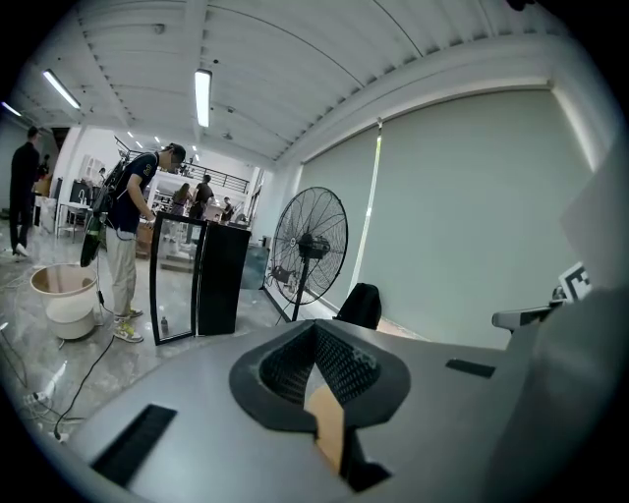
In camera coordinates, the point at 300,317 has a depth of 1.53 meters.
Measured from the camera, the closer of the point at 257,298 and the point at 231,299 is the point at 231,299.
Comparing the point at 391,207 with the point at 413,240, the object at greater depth is the point at 391,207.
The distance separating the point at 391,207 and the point at 257,298 is roughly 2.25 meters.
